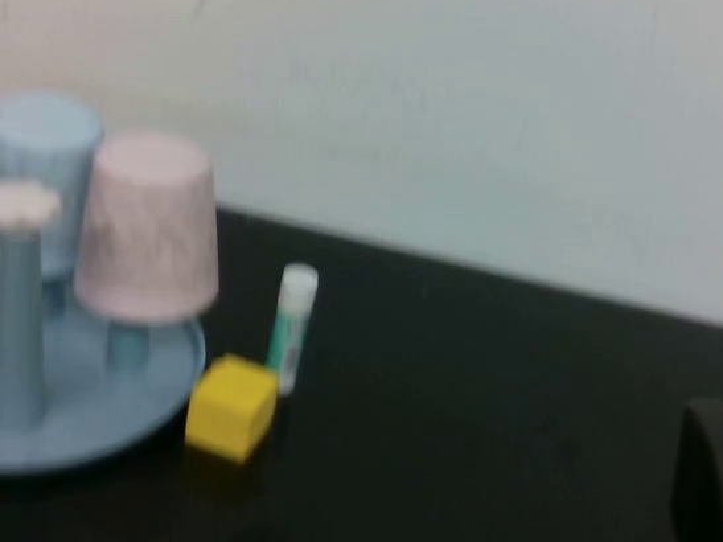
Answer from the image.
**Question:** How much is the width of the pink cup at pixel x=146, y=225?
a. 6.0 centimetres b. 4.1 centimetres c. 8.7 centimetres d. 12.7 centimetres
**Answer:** a

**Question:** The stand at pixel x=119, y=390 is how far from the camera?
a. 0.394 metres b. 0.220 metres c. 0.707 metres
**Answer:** a

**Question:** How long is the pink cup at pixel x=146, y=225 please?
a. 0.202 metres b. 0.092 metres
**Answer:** b

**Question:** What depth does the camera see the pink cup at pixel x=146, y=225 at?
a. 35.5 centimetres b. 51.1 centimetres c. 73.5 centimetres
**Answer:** a

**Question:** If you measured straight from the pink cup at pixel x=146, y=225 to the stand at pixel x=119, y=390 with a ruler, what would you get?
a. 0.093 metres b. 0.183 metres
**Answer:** a

